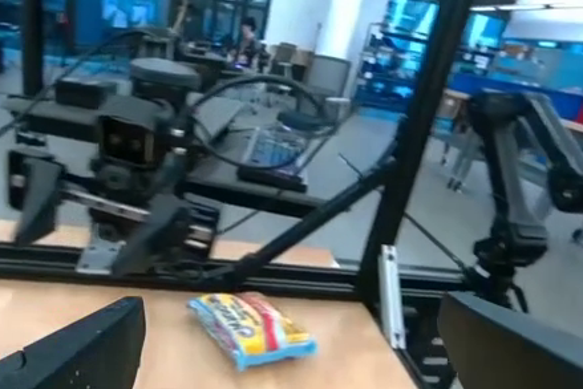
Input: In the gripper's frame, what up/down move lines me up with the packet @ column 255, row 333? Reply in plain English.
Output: The gripper's vertical error to the packet @ column 255, row 333, expressed in its own frame, is 23.1 centimetres down.
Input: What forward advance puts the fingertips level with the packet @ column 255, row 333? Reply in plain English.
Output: The packet @ column 255, row 333 lies ahead of the gripper tips, along the gripper axis, by 34.1 centimetres.
